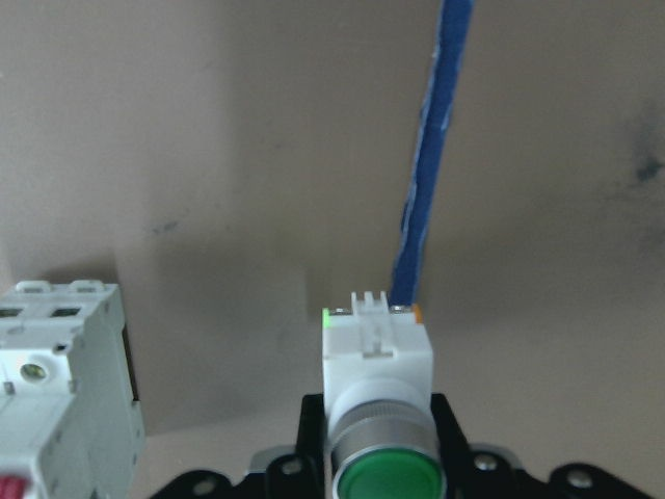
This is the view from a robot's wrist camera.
Can you see whether the point at (588, 450) or the point at (558, 83) is farther from the camera? Reply in plain English. Answer: Looks like the point at (588, 450).
Can you see whether the point at (602, 367) or the button seen at (375, 399) is farther from the camera? Reply in plain English. Answer: Looks like the point at (602, 367).
Can you see whether the point at (370, 308) or the grey-white circuit breaker seen at (57, 384) is farther from the camera? Reply in plain English. Answer: Looks like the point at (370, 308).
Can you see whether the point at (646, 463) or the point at (643, 126) is farther from the camera? Reply in plain English. Answer: Looks like the point at (646, 463).
Estimate, in the real 3D scene, the distance from the grey-white circuit breaker seen at (57, 384) to the point at (588, 450). Reply in plain English. Answer: That's roughly 22.1 cm.
I need the actual distance from the point at (558, 83) to the button seen at (375, 399), not the on-screen one. Reply in plain English. Answer: Close to 11.3 cm.
